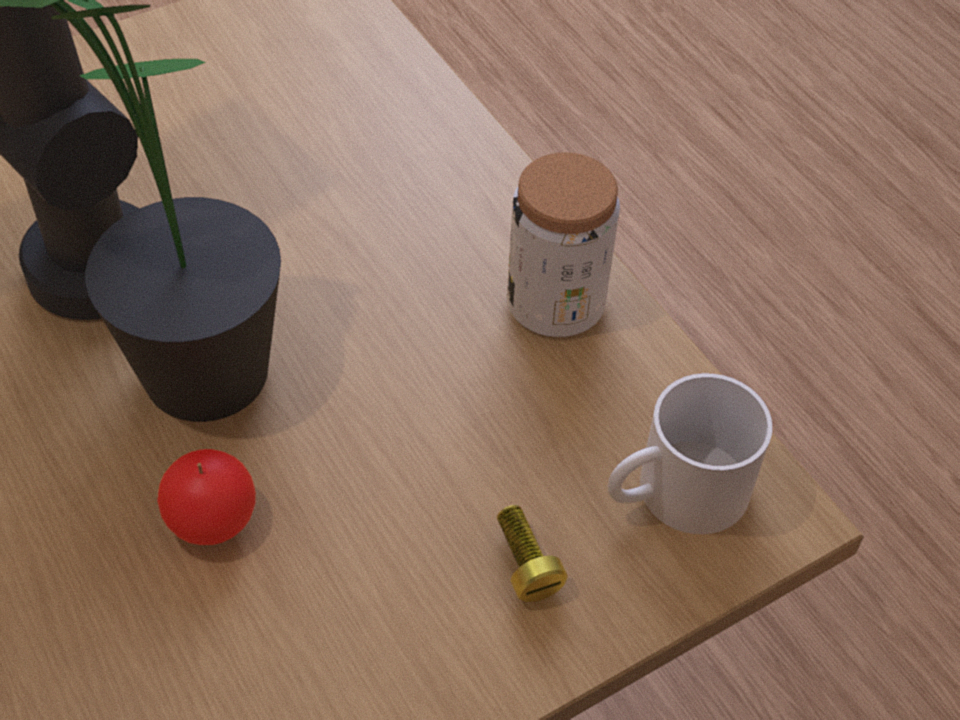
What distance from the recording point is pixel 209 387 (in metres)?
1.019

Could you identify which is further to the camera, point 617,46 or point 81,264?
point 617,46

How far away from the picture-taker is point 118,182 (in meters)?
1.043

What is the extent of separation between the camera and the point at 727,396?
1.009 m

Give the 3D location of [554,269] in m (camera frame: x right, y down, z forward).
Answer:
(0.056, -0.069, 1.055)

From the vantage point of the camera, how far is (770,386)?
206.7cm

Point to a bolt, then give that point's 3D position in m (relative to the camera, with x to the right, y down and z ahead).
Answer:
[530, 559], at (0.035, 0.139, 0.968)

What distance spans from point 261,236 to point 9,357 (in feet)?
0.798

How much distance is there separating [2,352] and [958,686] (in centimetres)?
127.2

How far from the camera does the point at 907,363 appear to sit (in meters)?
2.101

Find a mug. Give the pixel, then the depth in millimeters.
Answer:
[702, 435], 1054 millimeters

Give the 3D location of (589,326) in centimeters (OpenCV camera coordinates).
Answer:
(8.8, -2.7, 112.2)

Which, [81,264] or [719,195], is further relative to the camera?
[719,195]

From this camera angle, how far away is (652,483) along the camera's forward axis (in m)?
1.005

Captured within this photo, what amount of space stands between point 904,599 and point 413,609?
1083 millimetres

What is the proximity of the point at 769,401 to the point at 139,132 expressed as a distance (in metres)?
1.344

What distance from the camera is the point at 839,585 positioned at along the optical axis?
1.865m

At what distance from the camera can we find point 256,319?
98.2 cm
